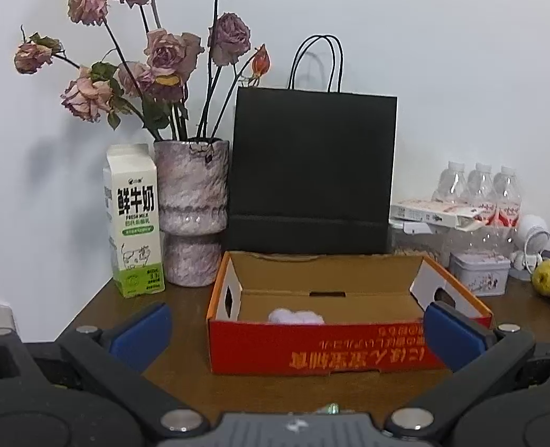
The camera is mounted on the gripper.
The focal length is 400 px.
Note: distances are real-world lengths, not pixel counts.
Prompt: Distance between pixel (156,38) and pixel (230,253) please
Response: around 33.3 centimetres

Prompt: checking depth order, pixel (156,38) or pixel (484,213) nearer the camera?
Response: pixel (156,38)

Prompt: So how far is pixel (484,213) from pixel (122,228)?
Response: around 63.5 centimetres

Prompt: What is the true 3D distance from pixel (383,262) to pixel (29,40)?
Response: around 67.0 centimetres

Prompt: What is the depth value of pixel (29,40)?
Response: around 47.3 centimetres

